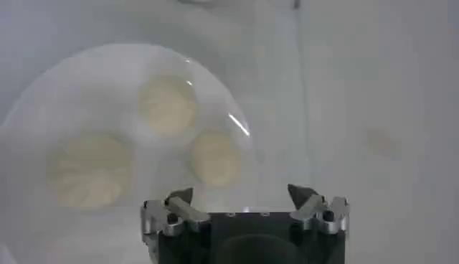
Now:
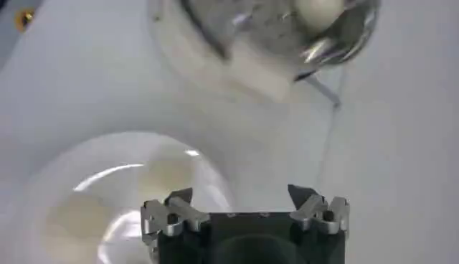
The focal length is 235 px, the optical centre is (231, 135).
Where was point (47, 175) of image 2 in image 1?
[25, 115]
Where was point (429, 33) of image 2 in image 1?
out of view
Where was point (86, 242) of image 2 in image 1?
[107, 188]
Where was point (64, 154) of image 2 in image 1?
[37, 85]
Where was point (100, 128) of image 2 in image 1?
[69, 53]
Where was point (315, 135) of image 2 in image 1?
[286, 39]
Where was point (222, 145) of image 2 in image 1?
[209, 57]
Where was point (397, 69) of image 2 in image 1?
out of view
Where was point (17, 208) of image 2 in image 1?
[2, 164]
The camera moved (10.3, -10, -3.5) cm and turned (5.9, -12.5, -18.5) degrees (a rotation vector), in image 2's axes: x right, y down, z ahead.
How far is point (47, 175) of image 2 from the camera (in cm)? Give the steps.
Same point in image 1: (25, 115)
Lens distortion: small
With the camera's turn undone = (25, 115) rotated by (-5.9, 12.5, 18.5) degrees = (114, 93)
Parallax in y = 93 - 175 = -82 px
Pixels from centre = 93 - 135 = -42 px
Depth = (focal length × move down - pixels from centre × move ahead) / parallax = (235 × (-10) - (-42) × (-3.5)) / (-82) = (-2350 - 147) / (-82) = -2497 / (-82) = 30.5 cm
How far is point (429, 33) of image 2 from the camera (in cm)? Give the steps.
Same point in image 1: out of view, so can't triangulate
Estimated depth ≈ 57.0 cm
